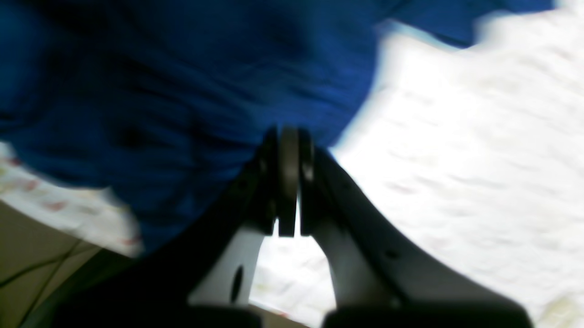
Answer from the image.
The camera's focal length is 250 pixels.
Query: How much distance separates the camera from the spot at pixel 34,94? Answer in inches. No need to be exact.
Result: Close to 6 in.
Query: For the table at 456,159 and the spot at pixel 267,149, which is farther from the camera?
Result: Probably the table at 456,159.
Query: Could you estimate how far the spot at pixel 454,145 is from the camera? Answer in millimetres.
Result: The depth is 211 mm.
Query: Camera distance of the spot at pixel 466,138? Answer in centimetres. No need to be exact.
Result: Somewhere near 21 cm.
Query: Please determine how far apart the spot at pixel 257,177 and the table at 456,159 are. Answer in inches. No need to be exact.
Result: About 8 in apart.
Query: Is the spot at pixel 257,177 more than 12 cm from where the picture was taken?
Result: No
